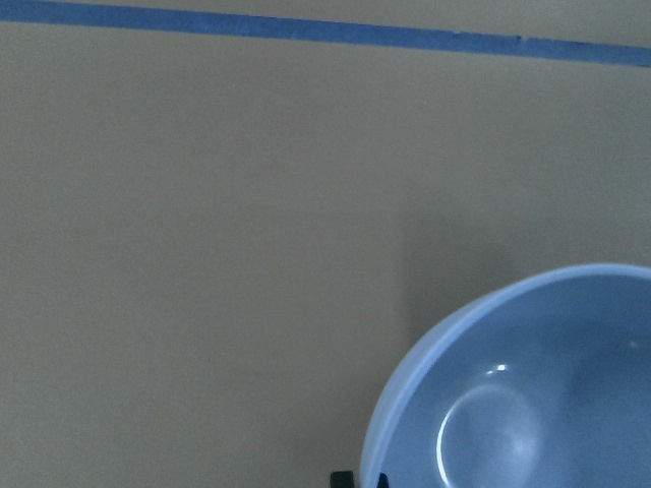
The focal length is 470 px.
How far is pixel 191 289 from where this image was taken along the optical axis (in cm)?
20.3

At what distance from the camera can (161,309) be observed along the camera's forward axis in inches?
7.93

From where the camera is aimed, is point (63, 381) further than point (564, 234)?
No

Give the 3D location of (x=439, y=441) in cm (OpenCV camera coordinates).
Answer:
(4.7, 8.1, 19.6)

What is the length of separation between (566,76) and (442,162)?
0.074m

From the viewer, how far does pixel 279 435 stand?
20.4 cm

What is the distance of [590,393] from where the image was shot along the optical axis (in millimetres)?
195

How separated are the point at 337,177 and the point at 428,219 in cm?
4.5

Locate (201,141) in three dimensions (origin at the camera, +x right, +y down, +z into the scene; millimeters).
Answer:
(-54, -46, 206)

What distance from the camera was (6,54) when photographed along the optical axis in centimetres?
20.0

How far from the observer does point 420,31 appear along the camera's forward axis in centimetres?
21.8

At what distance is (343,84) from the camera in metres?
0.214

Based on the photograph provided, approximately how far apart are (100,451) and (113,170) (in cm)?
11.9

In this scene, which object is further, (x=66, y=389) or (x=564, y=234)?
(x=564, y=234)

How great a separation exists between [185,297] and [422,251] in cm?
10.6

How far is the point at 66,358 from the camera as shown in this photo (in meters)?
0.197

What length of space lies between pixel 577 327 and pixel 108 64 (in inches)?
8.87

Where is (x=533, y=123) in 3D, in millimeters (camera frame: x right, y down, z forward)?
(97, -57, 220)

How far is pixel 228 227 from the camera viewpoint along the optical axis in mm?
206

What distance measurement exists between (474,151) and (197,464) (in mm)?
184
